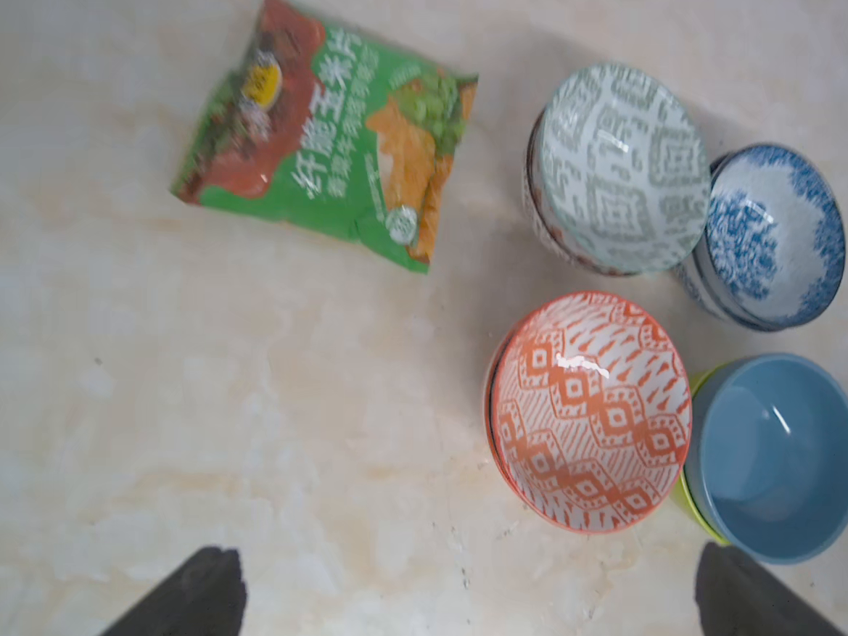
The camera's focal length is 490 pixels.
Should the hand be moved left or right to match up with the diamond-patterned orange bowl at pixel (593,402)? right
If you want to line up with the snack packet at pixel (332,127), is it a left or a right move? left
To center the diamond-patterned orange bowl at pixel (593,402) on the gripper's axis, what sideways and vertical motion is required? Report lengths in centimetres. right by 8.3, down by 9.9
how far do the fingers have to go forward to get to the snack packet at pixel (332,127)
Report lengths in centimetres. 20.5
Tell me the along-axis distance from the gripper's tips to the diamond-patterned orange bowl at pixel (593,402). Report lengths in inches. 6.3
